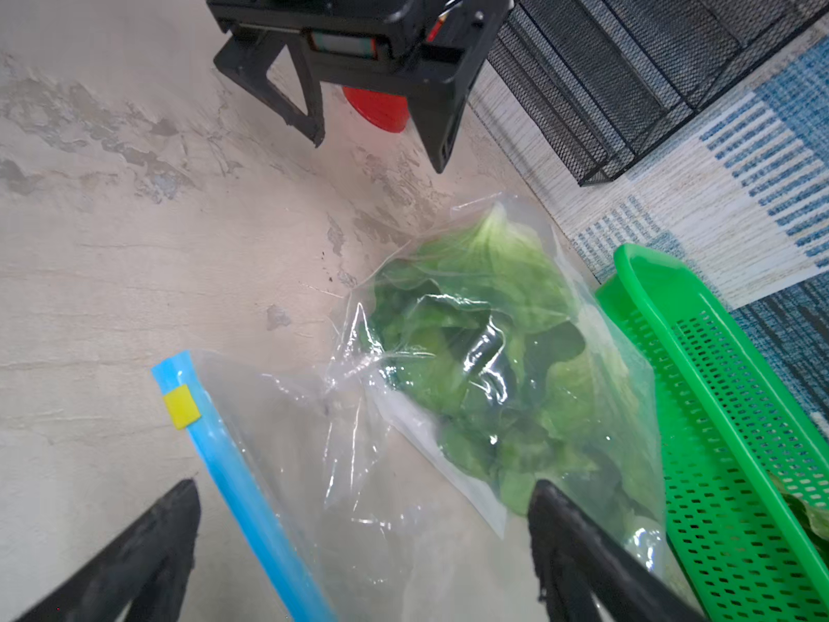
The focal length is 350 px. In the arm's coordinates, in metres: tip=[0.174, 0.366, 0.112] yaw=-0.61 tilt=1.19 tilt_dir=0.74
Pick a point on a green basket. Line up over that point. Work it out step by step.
Green basket: pixel (725, 446)
Where the gripper would land: (262, 546)
Gap right in the picture ≈ 0.331 m
Gap up in the picture ≈ 0.075 m
Picture right, in the arm's axes = (cos(yaw), sin(yaw)) = (cos(-0.61), sin(-0.61)) = (0.820, -0.573)
Picture up, in the arm's axes = (-sin(yaw), cos(yaw)) = (0.573, 0.820)
Move = gap right * picture right + gap up * picture up = 0.331 * (0.820, -0.573) + 0.075 * (0.573, 0.820) = (0.314, -0.128) m
New position = tip + move = (0.174, 0.366) + (0.314, -0.128) = (0.488, 0.238) m
Distance to move = sqrt(0.314^2 + (-0.128)^2) = 0.339 m
Lined up already (within 0.02 m)? 0.339 >= 0.02, so no
